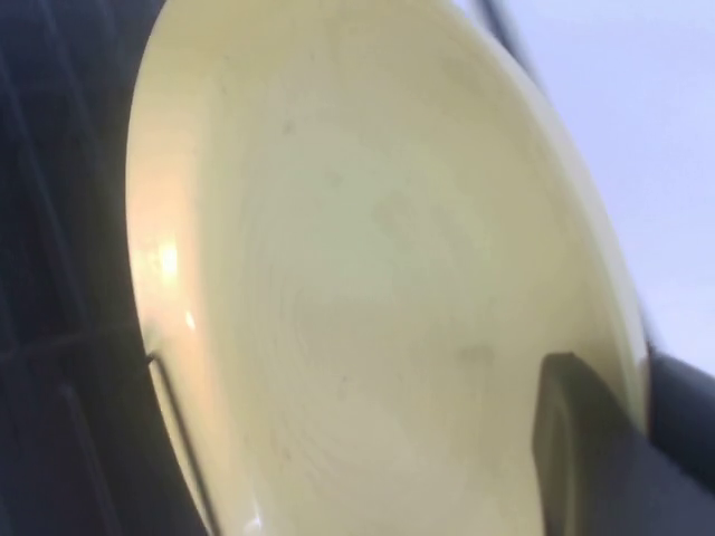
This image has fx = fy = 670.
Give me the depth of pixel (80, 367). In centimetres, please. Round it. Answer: Estimated at 32 cm.
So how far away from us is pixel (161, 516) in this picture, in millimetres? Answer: Around 315 mm.
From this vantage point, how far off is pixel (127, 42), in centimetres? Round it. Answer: That's 41 cm.
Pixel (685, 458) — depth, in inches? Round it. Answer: Pixel (685, 458) sits about 4 in away.
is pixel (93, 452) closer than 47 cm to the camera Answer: Yes
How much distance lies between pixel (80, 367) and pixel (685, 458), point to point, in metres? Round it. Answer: Somewhere around 0.28 m.
